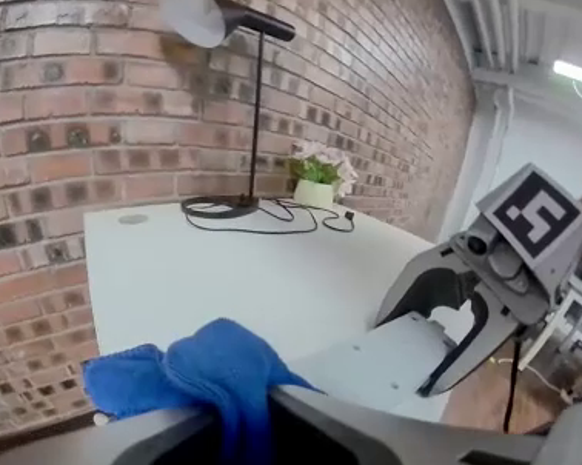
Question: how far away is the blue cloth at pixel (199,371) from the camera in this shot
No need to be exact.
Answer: Approx. 8 cm.

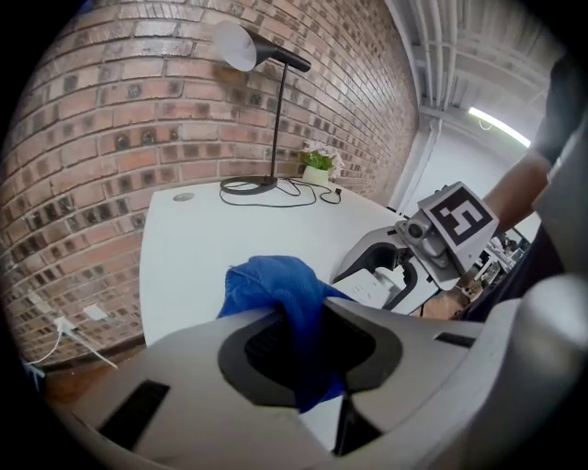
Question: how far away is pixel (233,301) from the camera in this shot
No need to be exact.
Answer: Approx. 9 cm.

